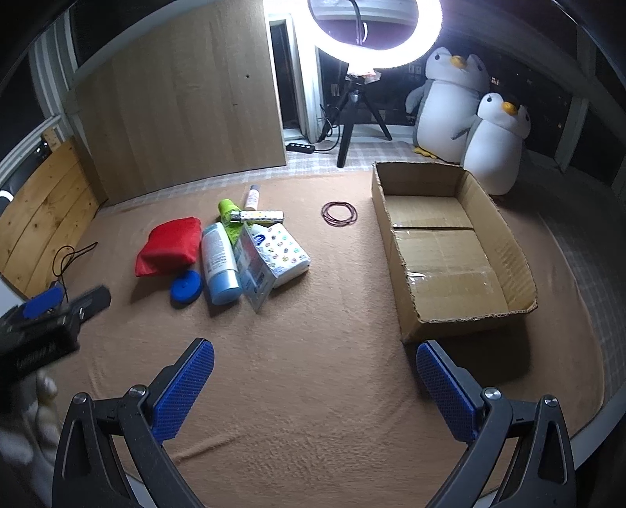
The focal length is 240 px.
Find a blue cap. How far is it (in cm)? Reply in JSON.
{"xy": [225, 288], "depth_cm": 27.3}
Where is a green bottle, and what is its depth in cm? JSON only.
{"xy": [233, 228], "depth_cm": 35.4}
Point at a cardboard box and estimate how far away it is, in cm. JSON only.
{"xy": [459, 270], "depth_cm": 28.0}
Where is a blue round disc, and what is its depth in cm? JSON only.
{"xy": [186, 290], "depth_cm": 29.6}
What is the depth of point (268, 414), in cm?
21.3
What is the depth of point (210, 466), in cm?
17.6
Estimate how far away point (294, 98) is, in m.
0.466
